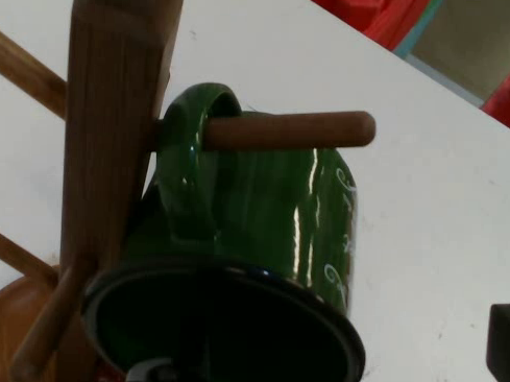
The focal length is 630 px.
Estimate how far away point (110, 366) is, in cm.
30.5
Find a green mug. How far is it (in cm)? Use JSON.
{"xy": [211, 242], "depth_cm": 17.7}
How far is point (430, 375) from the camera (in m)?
0.470
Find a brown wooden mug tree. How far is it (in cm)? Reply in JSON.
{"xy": [127, 6], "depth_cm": 14.0}
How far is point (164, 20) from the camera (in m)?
0.143
